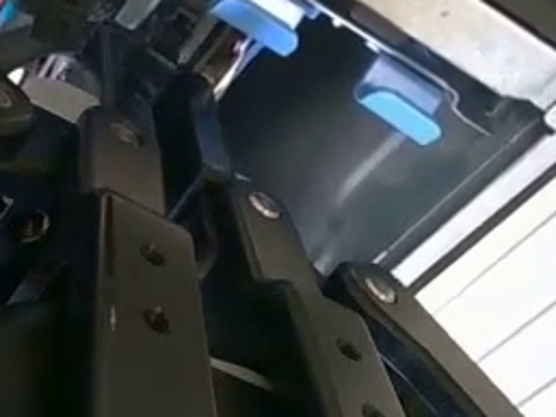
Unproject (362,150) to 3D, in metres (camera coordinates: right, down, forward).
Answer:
(0.019, -0.014, 0.210)

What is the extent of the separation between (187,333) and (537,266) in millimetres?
343

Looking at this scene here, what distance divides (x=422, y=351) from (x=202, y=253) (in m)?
0.032

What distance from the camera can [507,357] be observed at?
0.444m

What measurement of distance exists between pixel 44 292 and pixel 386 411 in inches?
1.52

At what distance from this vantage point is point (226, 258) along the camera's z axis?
0.120m

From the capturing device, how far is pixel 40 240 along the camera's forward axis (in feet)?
0.361

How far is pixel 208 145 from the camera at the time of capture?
0.139 metres

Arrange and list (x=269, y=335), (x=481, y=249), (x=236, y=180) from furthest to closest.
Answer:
1. (x=481, y=249)
2. (x=236, y=180)
3. (x=269, y=335)

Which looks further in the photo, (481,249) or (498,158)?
(481,249)

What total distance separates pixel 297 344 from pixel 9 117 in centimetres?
4.5

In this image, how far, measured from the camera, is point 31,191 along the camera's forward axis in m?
0.108

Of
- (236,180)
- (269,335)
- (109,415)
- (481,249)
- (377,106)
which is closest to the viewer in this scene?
(109,415)

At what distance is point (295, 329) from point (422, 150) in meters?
0.095

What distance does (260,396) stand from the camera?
9.6 cm

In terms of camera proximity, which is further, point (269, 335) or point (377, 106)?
point (377, 106)

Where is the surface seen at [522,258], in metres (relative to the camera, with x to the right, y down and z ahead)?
(0.104, 0.020, 0.404)

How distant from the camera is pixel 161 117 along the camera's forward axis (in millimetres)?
154

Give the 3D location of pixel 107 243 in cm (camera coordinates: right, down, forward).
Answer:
(-1.8, 0.4, 9.0)

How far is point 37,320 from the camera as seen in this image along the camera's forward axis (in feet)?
0.283

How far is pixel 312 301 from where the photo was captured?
106 millimetres

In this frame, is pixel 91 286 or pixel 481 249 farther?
pixel 481 249

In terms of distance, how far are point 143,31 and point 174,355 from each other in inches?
3.53
